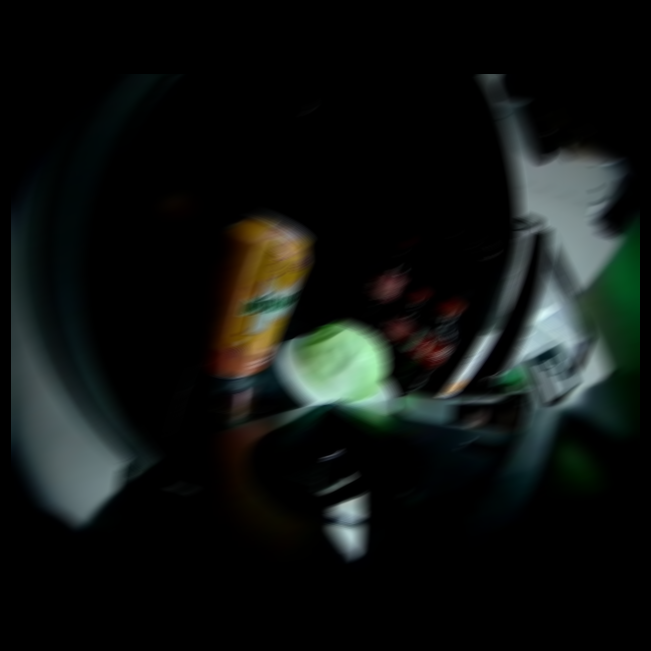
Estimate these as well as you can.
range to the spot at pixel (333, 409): 9.7 centimeters
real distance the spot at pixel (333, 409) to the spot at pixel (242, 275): 11.6 centimeters
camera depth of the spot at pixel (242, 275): 9.6 centimeters
